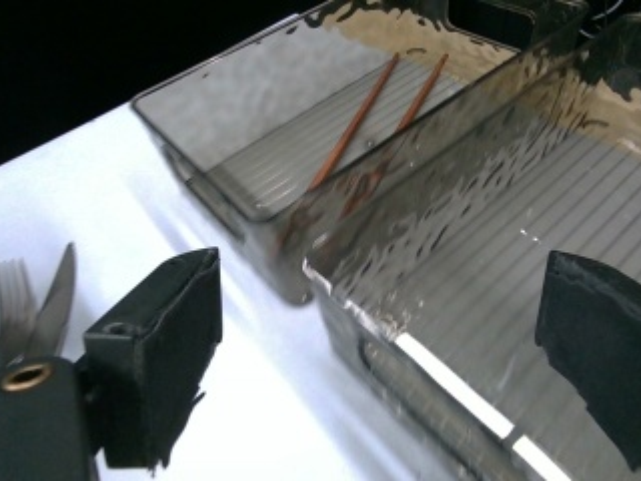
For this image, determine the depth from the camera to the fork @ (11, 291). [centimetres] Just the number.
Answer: 28.5
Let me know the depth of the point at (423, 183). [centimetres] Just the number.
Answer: 20.9
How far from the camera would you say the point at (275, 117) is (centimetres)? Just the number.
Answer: 35.5
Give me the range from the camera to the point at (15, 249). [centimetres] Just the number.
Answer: 32.2
